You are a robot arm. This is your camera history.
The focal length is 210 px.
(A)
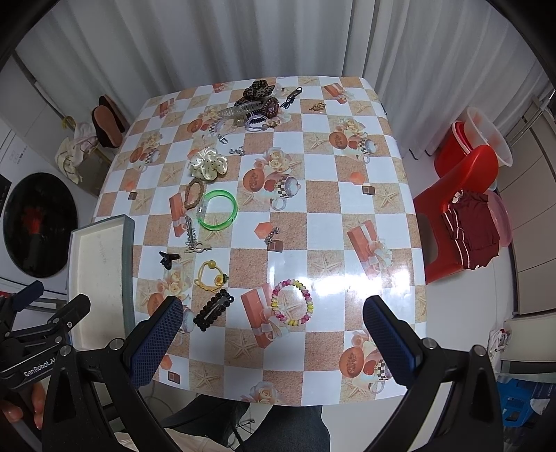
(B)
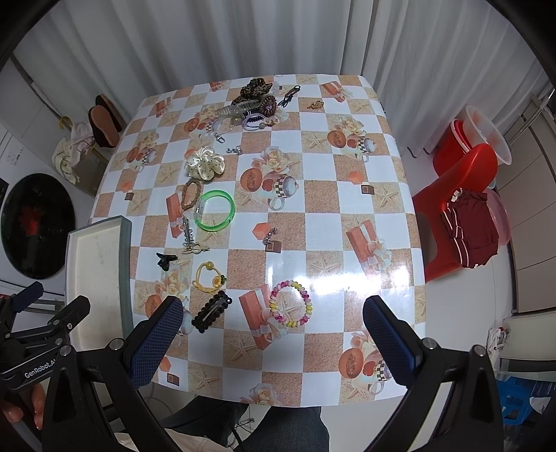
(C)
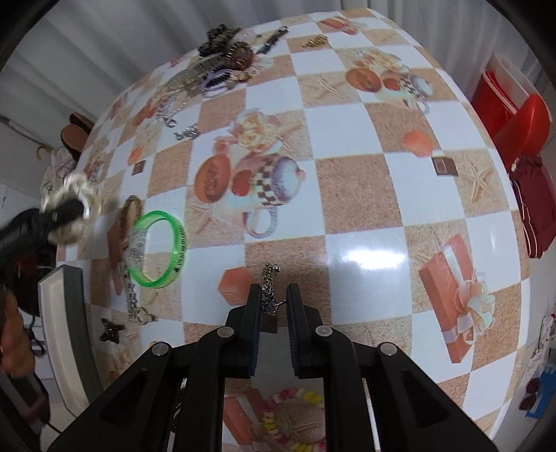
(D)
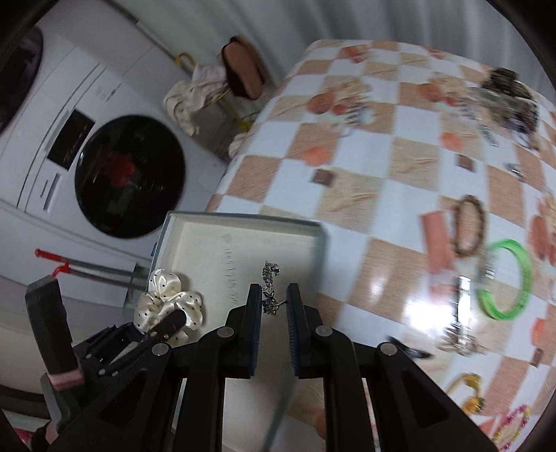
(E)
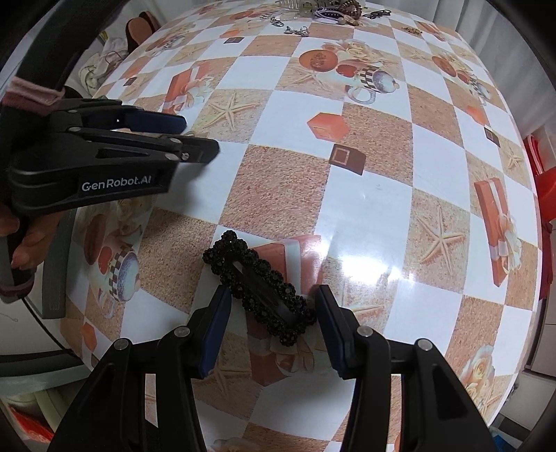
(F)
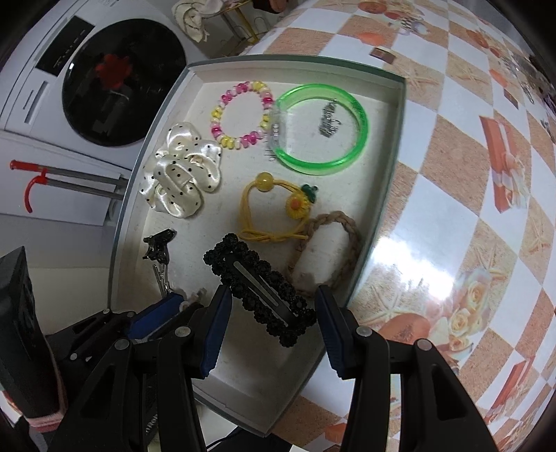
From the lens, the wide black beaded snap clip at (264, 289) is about 5 inches away.
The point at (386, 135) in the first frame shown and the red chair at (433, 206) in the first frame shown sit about 19 inches from each other.
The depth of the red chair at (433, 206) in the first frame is 26 inches.
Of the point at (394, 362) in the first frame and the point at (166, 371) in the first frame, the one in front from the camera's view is the point at (394, 362) in the first frame.
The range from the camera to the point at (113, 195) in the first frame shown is 17 inches.
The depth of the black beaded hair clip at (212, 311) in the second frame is 13 inches.
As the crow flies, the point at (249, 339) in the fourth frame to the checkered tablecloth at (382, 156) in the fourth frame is 9 inches.
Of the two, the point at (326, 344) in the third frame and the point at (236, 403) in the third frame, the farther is the point at (236, 403) in the third frame.
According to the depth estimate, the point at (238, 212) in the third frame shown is 7 inches from the camera.
